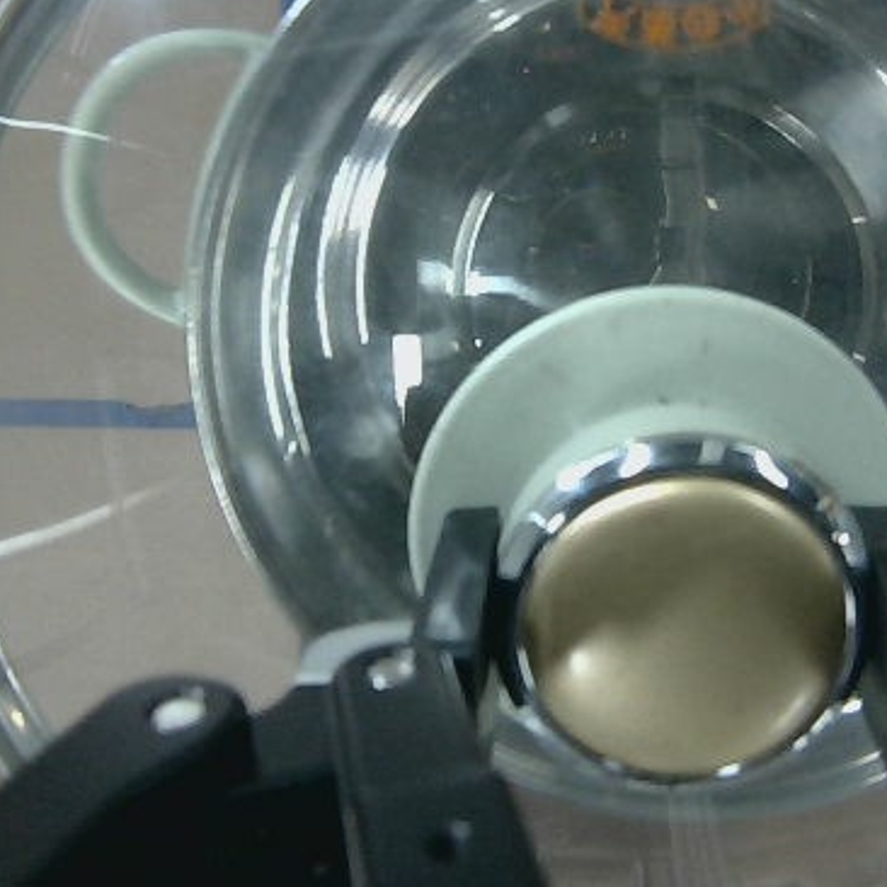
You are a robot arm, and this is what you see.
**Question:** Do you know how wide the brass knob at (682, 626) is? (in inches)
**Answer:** 1.5

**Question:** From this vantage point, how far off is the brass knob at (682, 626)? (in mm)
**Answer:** 131

